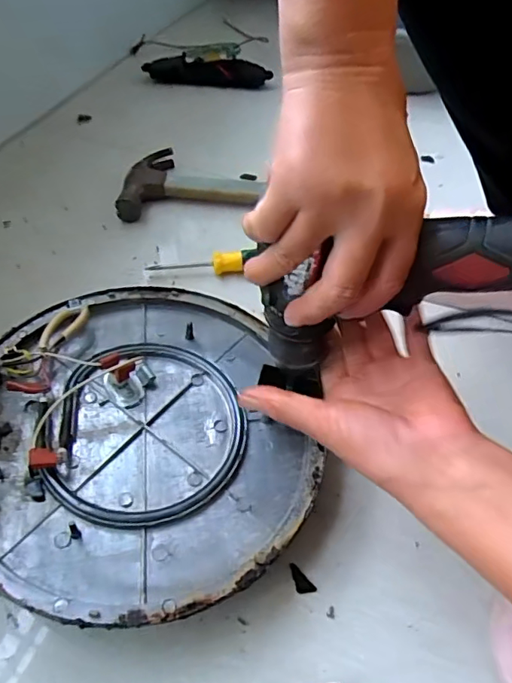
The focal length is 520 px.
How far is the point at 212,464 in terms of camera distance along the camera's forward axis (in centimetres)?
39.2

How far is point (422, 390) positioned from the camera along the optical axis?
294mm

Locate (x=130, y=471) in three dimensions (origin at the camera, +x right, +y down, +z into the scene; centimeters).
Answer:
(-9.3, 9.6, 38.4)

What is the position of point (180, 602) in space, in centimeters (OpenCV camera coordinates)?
(-4.7, 16.3, 32.0)

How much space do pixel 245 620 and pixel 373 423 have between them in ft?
0.610

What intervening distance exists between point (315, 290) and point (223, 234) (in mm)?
375

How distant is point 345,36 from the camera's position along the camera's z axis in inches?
8.95

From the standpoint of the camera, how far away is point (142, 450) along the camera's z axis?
0.394m

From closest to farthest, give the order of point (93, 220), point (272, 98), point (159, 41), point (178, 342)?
1. point (178, 342)
2. point (93, 220)
3. point (272, 98)
4. point (159, 41)

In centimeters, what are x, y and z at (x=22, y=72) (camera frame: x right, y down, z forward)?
(-60.4, -69.6, 136.4)

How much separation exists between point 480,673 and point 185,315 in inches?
14.12

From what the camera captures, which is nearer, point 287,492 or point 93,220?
point 287,492

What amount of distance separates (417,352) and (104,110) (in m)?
0.676

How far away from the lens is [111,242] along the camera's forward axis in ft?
1.998

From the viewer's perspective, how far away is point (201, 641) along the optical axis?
1.144 ft

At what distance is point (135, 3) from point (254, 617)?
4.907 feet

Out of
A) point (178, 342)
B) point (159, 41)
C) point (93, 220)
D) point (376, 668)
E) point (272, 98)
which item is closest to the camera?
point (376, 668)

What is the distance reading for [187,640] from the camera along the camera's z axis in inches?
13.74

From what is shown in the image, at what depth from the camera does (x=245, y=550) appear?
355 millimetres

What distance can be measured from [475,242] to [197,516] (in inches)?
9.99

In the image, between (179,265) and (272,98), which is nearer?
(179,265)

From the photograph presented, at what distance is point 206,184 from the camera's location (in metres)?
0.656

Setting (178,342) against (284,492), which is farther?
(178,342)
